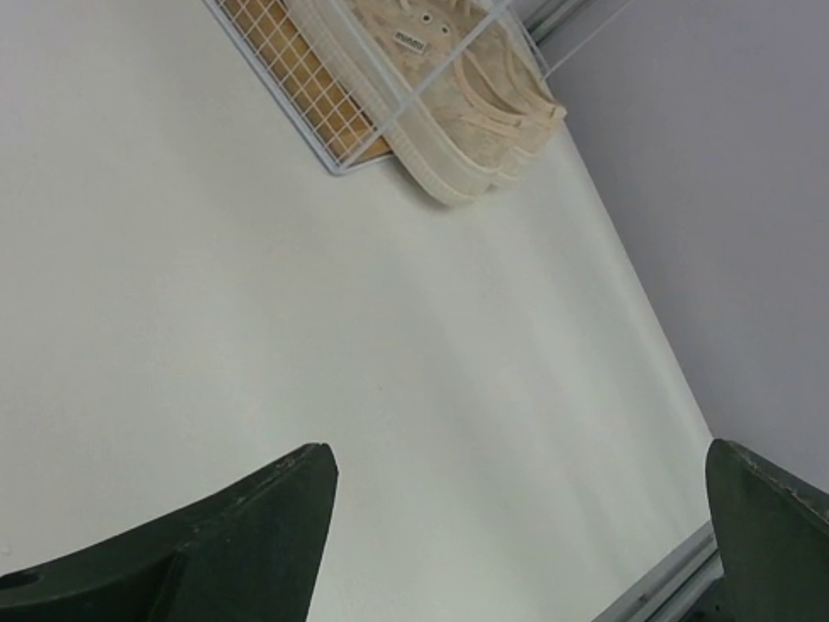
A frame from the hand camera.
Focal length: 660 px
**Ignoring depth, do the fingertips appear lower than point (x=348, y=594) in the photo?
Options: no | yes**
no

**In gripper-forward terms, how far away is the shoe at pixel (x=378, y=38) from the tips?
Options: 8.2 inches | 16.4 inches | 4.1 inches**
16.4 inches

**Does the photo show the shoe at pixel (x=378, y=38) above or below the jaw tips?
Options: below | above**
above

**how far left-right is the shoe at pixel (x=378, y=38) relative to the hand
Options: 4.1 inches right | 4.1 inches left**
4.1 inches left

